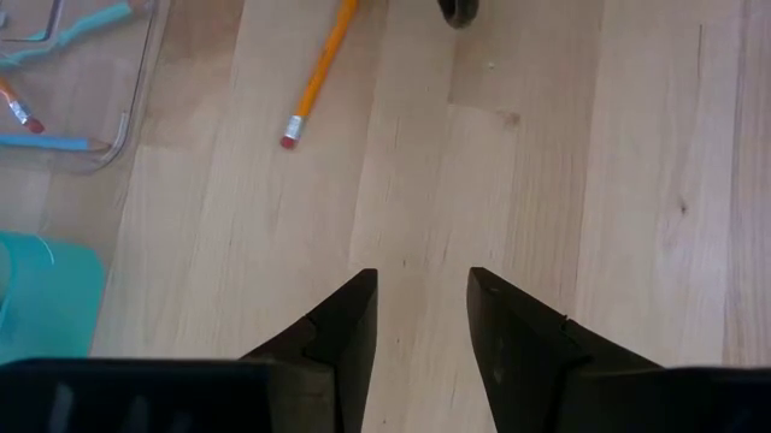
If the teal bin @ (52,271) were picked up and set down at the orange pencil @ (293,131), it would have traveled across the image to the right.
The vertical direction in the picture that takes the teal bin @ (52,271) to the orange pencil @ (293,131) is up.
